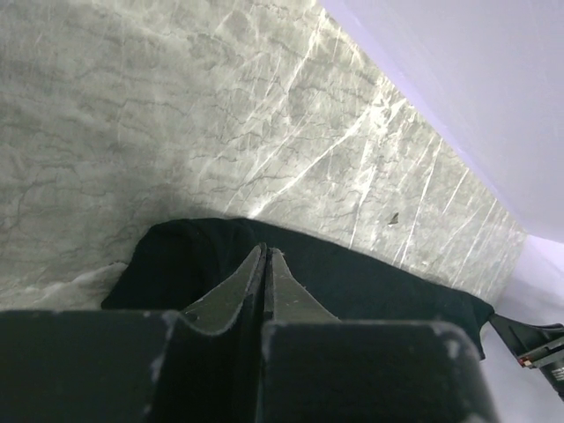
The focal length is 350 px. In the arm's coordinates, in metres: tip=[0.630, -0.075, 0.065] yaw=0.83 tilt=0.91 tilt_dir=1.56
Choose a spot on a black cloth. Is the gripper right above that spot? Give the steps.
Black cloth: pixel (185, 256)
Spot straight below the gripper: (222, 232)
Gap right in the picture ≈ -0.022 m
Gap up in the picture ≈ -0.006 m
Picture right, in the arm's axes = (cos(yaw), sin(yaw)) = (cos(0.83), sin(0.83)) = (0.675, 0.738)
Picture up, in the arm's axes = (-sin(yaw), cos(yaw)) = (-0.738, 0.675)
Move = gap right × picture right + gap up × picture up = -0.022 × (0.675, 0.738) + (-0.006) × (-0.738, 0.675) = (-0.010, -0.020) m
Goal = tip + move = (0.630, -0.075) + (-0.010, -0.020) = (0.620, -0.095) m
Length of the move = √((-0.010)² + (-0.020)²) = 0.022 m
Lined up (within 0.02 m)? 0.022 ≥ 0.02, so no
